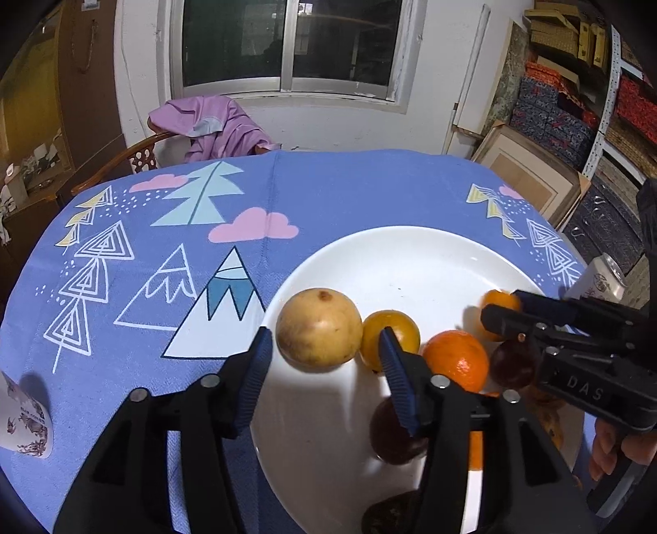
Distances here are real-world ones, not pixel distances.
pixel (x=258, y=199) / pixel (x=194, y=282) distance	0.12 metres
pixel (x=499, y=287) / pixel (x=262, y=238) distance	0.23 metres
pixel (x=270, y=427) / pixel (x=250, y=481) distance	0.05 metres
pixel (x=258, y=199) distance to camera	0.26 metres
